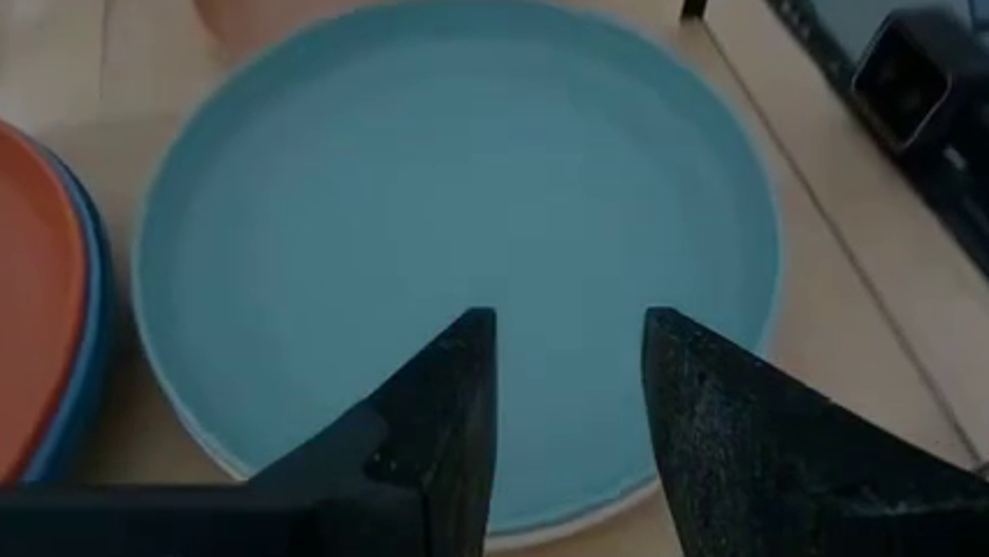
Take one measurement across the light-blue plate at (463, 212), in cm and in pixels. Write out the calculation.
Physical size ≈ 18.2 cm
Opposite edges: (154, 181), (771, 326)
Size in the image = √((771 - 154)² + (326 - 181)²) = 634 px
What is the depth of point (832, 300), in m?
0.240
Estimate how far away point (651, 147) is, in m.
0.255
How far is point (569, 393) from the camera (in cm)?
21.8
